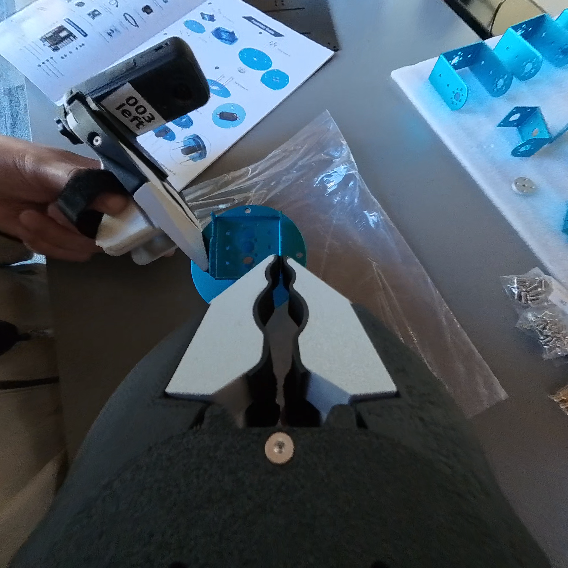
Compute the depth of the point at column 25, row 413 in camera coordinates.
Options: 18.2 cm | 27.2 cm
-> 18.2 cm
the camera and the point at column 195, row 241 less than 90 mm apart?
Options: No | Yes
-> No
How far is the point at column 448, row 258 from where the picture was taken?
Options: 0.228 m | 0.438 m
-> 0.228 m
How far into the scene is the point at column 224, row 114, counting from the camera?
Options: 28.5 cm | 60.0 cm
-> 28.5 cm
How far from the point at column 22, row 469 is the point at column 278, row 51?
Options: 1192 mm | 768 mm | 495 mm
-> 495 mm
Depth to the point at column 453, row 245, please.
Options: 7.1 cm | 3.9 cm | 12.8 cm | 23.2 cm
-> 23.2 cm
